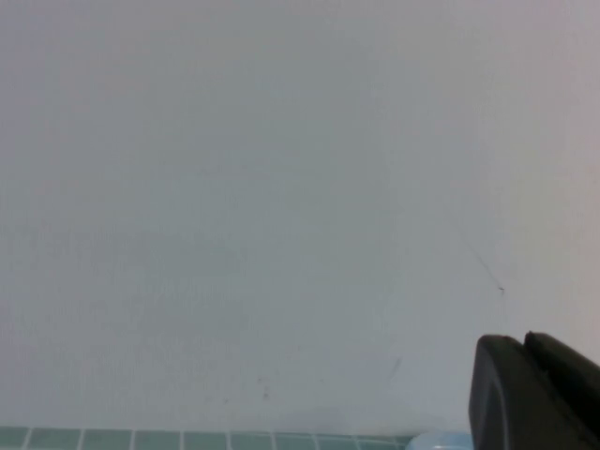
the spot at (205, 43) z distance from camera: 0.490 metres
spatial distance the spot at (257, 363) to the spot at (495, 374): 0.520 metres
the spot at (243, 367) depth (from camera): 0.598 metres
nearer to lens (the spot at (439, 376) / the spot at (485, 386)): The spot at (485, 386)
camera-to-spot at (19, 157) distance: 0.482 metres
